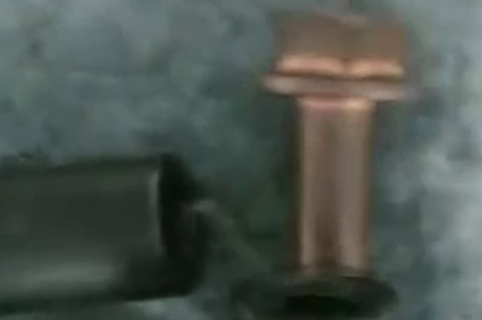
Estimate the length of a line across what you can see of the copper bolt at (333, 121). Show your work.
Actual size ≈ 2.6 cm
Endpoints: (327, 268), (339, 16)
Size in the image = √((339 - 327)² + (268 - 16)²) = 252 px
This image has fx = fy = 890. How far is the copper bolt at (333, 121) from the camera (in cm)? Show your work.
Distance from the camera = focal length × actual size / size in the image = 890 × 2.6 / 252 = 9.2 cm
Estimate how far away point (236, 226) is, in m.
0.113
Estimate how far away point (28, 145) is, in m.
0.113
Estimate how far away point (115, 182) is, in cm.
9.7
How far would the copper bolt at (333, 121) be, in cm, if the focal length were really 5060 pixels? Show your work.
Distance from the camera = focal length × actual size / size in the image = 5060 × 2.6 / 252 = 52.2 cm
